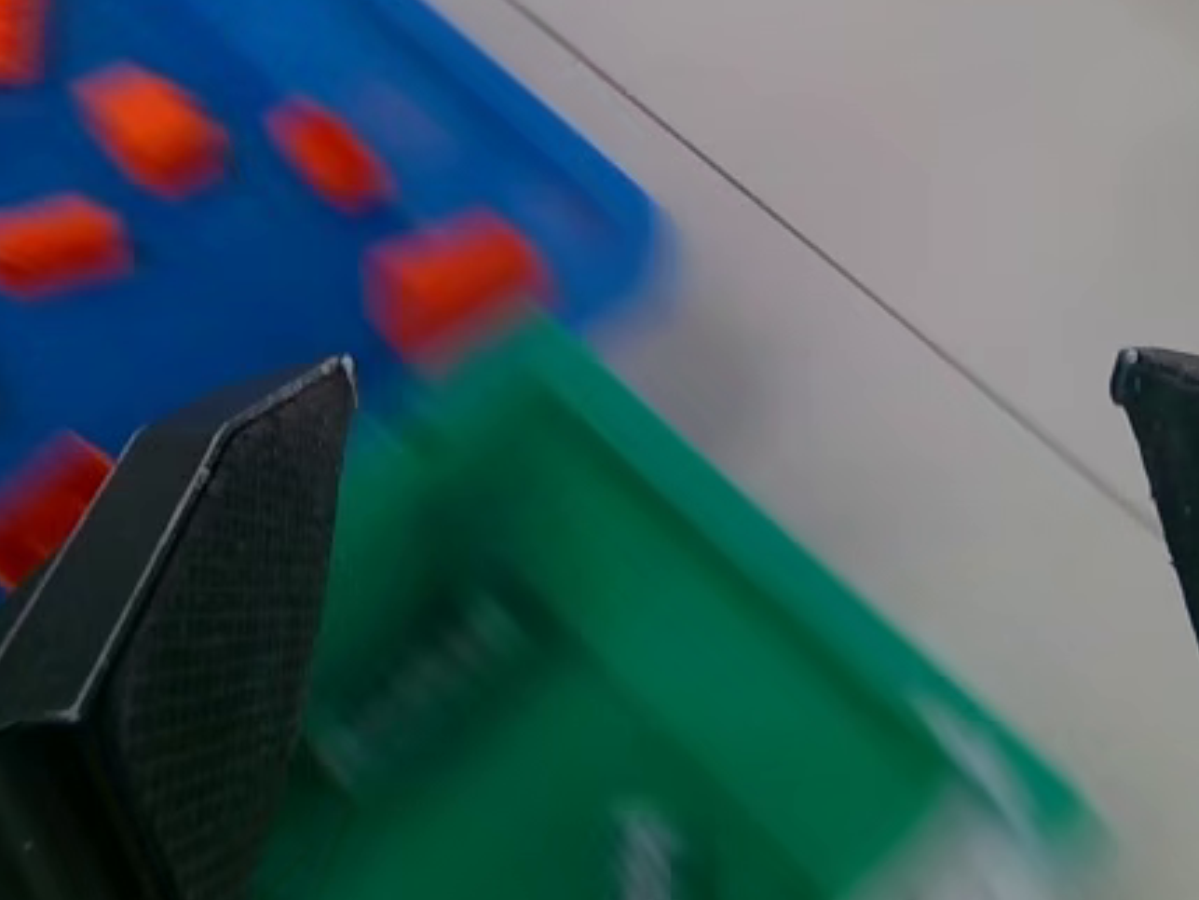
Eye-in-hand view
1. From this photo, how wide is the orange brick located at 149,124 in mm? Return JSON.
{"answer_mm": 27}
